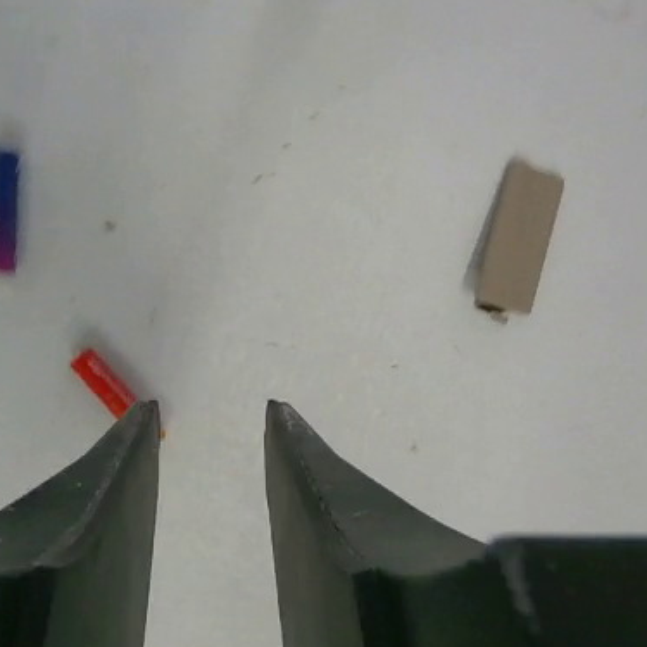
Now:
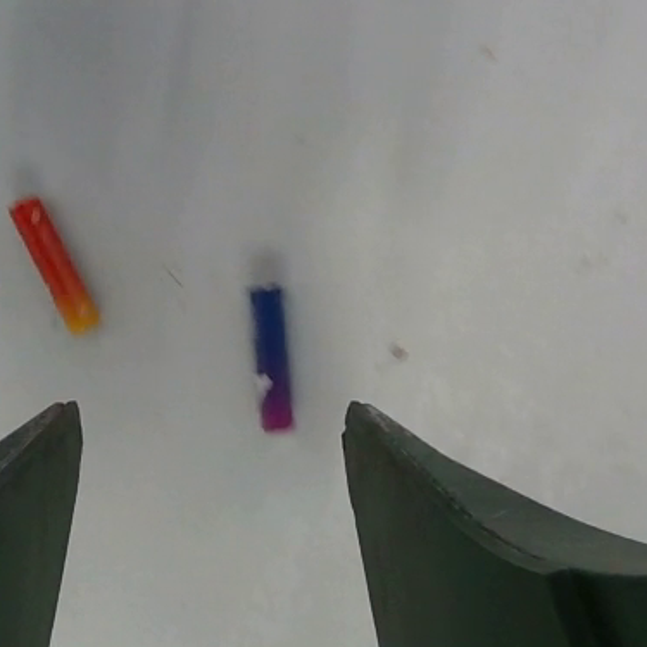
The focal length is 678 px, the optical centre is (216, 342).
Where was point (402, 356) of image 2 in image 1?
[112, 228]
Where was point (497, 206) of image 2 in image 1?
[201, 121]
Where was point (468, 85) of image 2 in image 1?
[191, 23]
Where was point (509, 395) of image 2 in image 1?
[193, 274]
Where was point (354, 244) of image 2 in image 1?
[86, 129]
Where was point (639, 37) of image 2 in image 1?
[316, 17]
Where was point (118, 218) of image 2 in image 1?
out of view
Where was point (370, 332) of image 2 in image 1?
[89, 203]
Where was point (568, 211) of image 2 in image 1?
[253, 135]
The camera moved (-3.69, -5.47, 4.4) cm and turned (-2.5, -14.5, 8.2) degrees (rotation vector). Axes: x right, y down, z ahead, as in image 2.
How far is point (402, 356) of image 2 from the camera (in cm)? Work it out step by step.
In image 1: (112, 228)
Lens distortion: small
With the camera's turn undone = (112, 228) rotated by (2.5, 14.5, -8.2) degrees = (267, 202)
Disparity in y = 202 − 356 = -154 px
Pixels from centre = 202 − 342 = -140 px
Depth = (focal length × move down − pixels from centre × move ahead) / disparity = (678 × (-5.47) − (-140) × 4.4) / (-154) = (-3708.66 − (-616)) / (-154) = -3092.66 / (-154) = 20.1 cm
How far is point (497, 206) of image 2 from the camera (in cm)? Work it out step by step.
In image 1: (201, 121)
Lens distortion: small
With the camera's turn undone = (201, 121) rotated by (2.5, 14.5, -8.2) degrees = (341, 75)
Disparity in x = 341 − 497 = -156 px
Pixels from centre = 341 − 216 = 125 px
Depth = (focal length × move right − pixels from centre × move ahead) / disparity = (678 × (-3.69) − 125 × 4.4) / (-156) = (-2501.82 − 550) / (-156) = -3051.82 / (-156) = 19.6 cm
